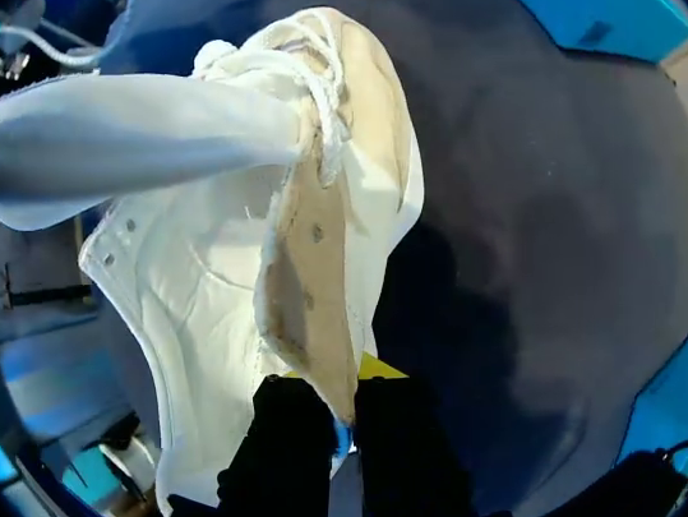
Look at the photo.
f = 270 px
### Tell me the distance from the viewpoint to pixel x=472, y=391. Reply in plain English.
The estimated depth of pixel x=472, y=391 from the camera is 177 millimeters.

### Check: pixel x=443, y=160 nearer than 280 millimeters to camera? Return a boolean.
true

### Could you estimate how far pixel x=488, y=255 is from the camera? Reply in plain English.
Pixel x=488, y=255 is at a depth of 171 millimeters.

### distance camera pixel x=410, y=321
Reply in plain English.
Along the camera's viewing axis, pixel x=410, y=321 is 184 millimeters out.

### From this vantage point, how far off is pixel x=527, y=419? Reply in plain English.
The range from the camera to pixel x=527, y=419 is 168 millimeters.

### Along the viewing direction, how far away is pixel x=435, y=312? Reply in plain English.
The z-distance from the camera to pixel x=435, y=312 is 180 millimeters.

